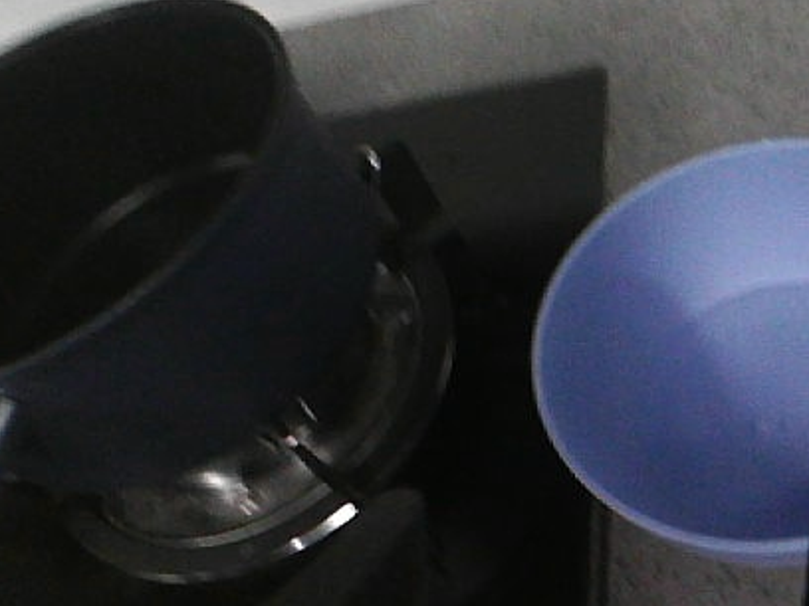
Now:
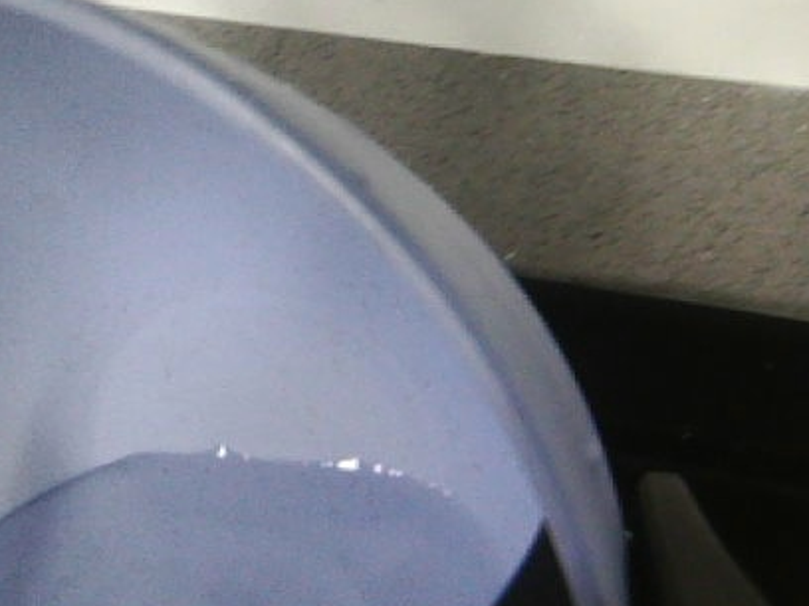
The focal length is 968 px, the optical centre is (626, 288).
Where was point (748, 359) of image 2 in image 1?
[495, 111]
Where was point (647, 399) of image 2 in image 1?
[426, 155]
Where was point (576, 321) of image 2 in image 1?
[371, 128]
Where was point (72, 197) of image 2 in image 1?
out of view
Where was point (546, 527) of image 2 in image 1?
on the gripper
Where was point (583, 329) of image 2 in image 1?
[377, 130]
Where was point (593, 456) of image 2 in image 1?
on the gripper
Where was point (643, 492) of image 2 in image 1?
on the gripper
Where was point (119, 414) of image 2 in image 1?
out of view
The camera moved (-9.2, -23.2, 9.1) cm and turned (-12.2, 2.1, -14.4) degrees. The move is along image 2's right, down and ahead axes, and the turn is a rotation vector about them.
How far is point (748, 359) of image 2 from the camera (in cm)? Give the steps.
Same point in image 1: (495, 111)
Lens distortion: small
Without the rotation = (495, 111) rotated by (12.2, -2.1, 14.4) degrees = (528, -148)
Shift in y = -148 - 359 = -507 px
Pixels from centre = -148 - 288 = -436 px
Depth = (focal length × move down - pixels from centre × move ahead) / shift = (968 × (-23.2) - (-436) × 9.1) / (-507) = (-22457.6 - (-3967.6)) / (-507) = -18490 / (-507) = 36.5 cm
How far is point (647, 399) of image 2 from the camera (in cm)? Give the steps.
Same point in image 1: (426, 155)
Lens distortion: small
Without the rotation = (426, 155) rotated by (12.2, -2.1, 14.4) degrees = (445, -119)
Shift in y = -119 - 399 = -518 px
Pixels from centre = -119 - 288 = -407 px
Depth = (focal length × move down - pixels from centre × move ahead) / shift = (968 × (-23.2) - (-407) × 9.1) / (-518) = (-22457.6 - (-3703.7)) / (-518) = -18753.9 / (-518) = 36.2 cm
